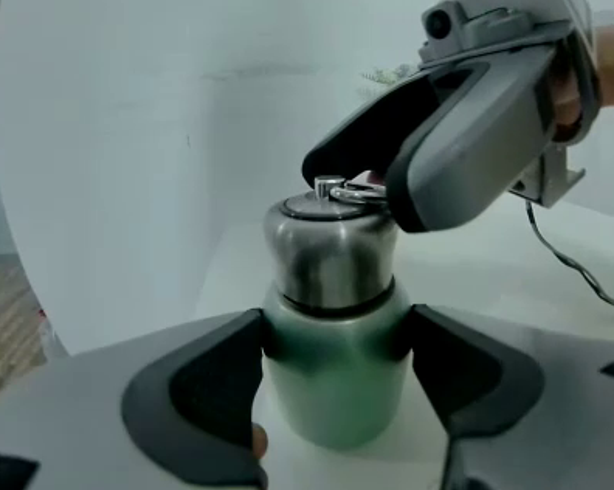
**Question:** Where along the depth axis is point (x=220, y=207), counting from the camera? Tell me briefly.
**Answer:** The camera depth at point (x=220, y=207) is 432 millimeters.

**Question:** Where along the depth axis is point (x=166, y=220), counting from the camera? Tell me briefly.
**Answer:** The camera depth at point (x=166, y=220) is 425 millimeters.

**Question:** Where along the depth axis is point (x=185, y=281), counting from the camera? Tell me briefly.
**Answer:** The camera depth at point (x=185, y=281) is 483 millimeters.

**Question:** Where along the depth axis is point (x=135, y=115), counting from the camera? Tell me briefly.
**Answer:** The camera depth at point (x=135, y=115) is 333 millimeters.

